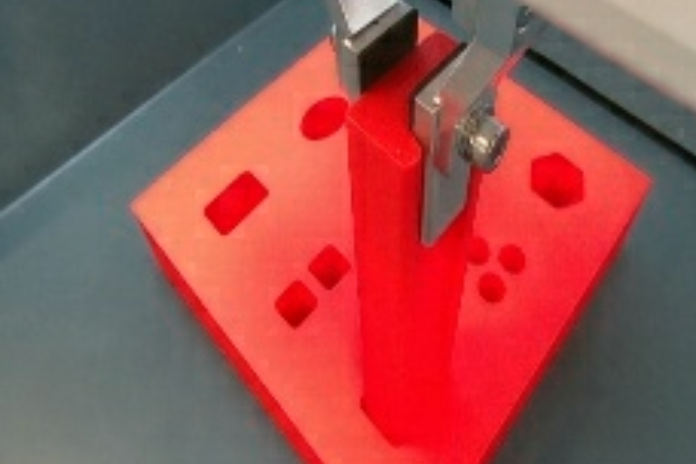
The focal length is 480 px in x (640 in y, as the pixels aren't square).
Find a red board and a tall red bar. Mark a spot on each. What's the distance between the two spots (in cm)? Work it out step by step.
Red board: pixel (254, 227), depth: about 27.8 cm
Tall red bar: pixel (407, 291), depth: about 15.5 cm
Gap in the image plane: about 8.7 cm
Depth gap = 27.8 - 15.5 = 12.3 cm
Total distance = sqrt(gap in the image plane^2 + depth gap^2) = sqrt(8.7^2 + 12.3^2) = 15.1 cm
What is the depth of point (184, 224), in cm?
28.0
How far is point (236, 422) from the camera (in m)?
0.279
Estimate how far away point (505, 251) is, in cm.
27.2
